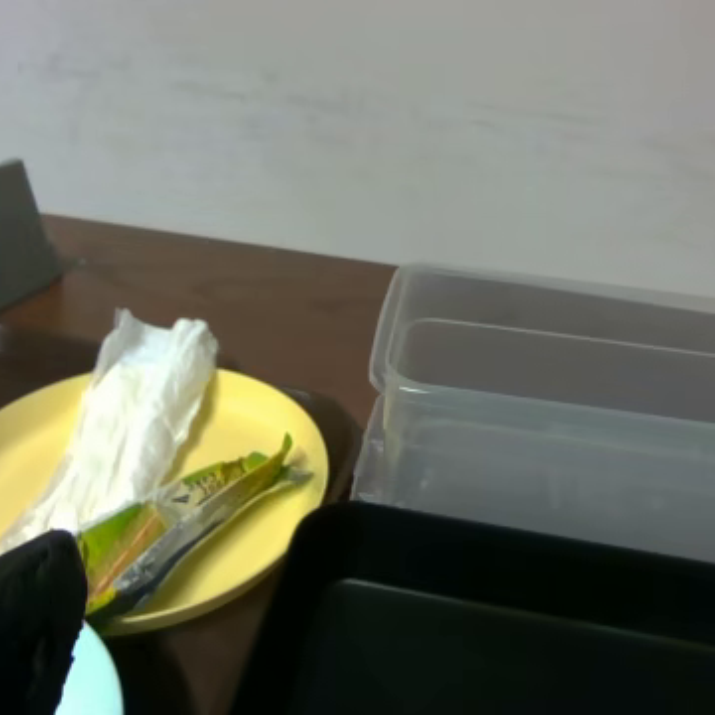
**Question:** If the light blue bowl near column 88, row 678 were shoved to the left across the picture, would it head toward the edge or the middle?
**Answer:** the edge

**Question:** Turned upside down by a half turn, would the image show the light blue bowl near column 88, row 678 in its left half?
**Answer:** no

